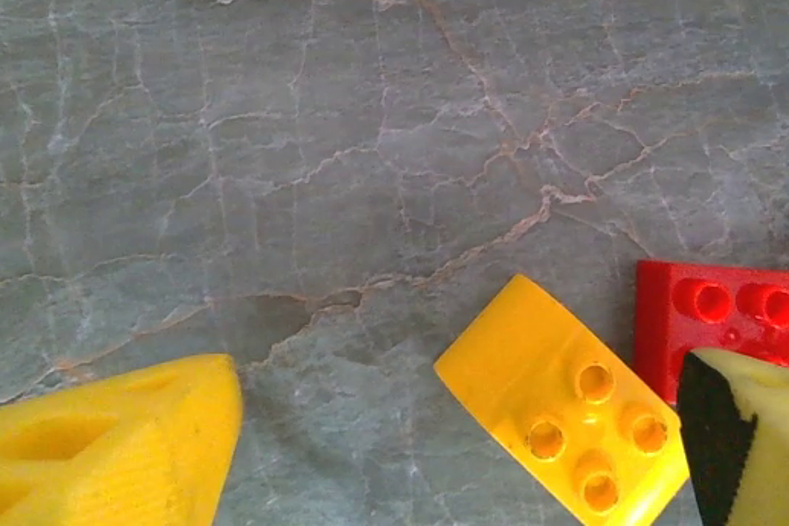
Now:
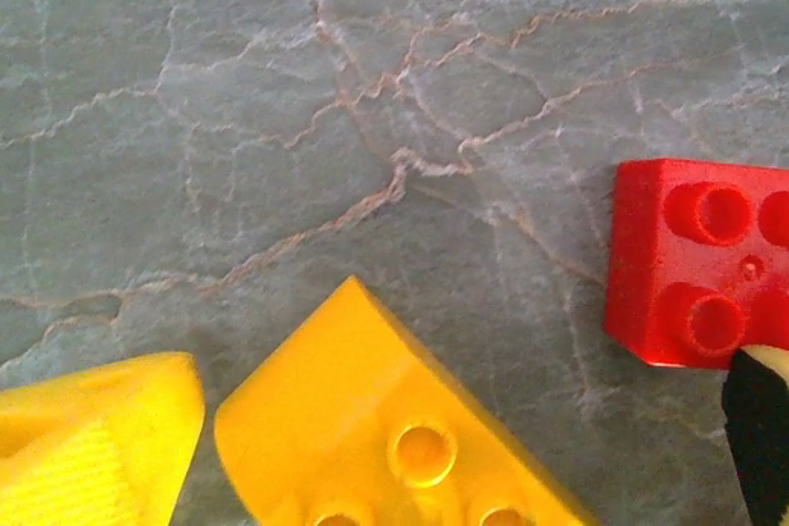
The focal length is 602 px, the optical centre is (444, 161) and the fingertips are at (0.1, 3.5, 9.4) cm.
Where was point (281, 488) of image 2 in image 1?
[501, 409]
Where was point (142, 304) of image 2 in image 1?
[376, 296]
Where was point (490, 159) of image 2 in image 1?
[607, 190]
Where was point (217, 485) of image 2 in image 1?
[432, 419]
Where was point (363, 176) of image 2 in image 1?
[521, 204]
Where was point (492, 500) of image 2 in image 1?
[637, 413]
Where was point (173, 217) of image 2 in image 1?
[393, 236]
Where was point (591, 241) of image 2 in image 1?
[678, 245]
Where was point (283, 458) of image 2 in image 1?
[499, 390]
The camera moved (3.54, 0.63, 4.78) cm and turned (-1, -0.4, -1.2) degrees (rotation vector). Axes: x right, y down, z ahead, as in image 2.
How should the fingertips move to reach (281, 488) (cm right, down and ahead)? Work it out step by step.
In image 1: (501, 409)
Lens distortion: small
Without the rotation = (501, 409) rotated by (1, 0.4, 1.2) degrees = (500, 398)
Parallax in x = 500 - 281 = 219 px
Pixels from centre = 500 - 444 = 56 px
Depth = (focal length · move right - pixels from centre · move ahead) / parallax = (602 · 3.54 - 56 · 4.78) / 219 = (2131.08 - 267.68) / 219 = 1863.4 / 219 = 8.5 cm
Right of the camera = (x - centre x) · depth / focal length = (281 - 444) · 8.5 / 602 = -2.3 cm
Down from the camera = (y - centre y) · depth / focal length = (488 - 161) · 8.5 / 602 = 4.6 cm
Offset = (right, down, depth) - fingertips = (-2.3, 4.6, 8.5) - (0.1, 3.5, 9.4) = (-2.4, 1.1, -0.9) cm
If I closed now, would that point be between the fingertips? maybe
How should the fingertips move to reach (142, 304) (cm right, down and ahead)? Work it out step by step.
In image 1: (376, 296)
Lens distortion: small
Without the rotation = (376, 296) rotated by (1, 0.4, 1.2) degrees = (378, 284)
Parallax in x = 378 - 142 = 236 px
Pixels from centre = 378 - 444 = -66 px
Depth = (focal length · move right - pixels from centre · move ahead) / parallax = (602 · 3.54 - (-66) · 4.78) / 236 = (2131.08 - (-315.48)) / 236 = 2446.56 / 236 = 10.4 cm
Right of the camera = (x - centre x) · depth / focal length = (142 - 444) · 10.4 / 602 = -5.2 cm
Down from the camera = (y - centre y) · depth / focal length = (304 - 161) · 10.4 / 602 = 2.5 cm
Offset = (right, down, depth) - fingertips = (-5.2, 2.5, 10.4) - (0.1, 3.5, 9.4) = (-5.3, -1.0, 1.0) cm
If I closed now, would that point be between the fingertips? no
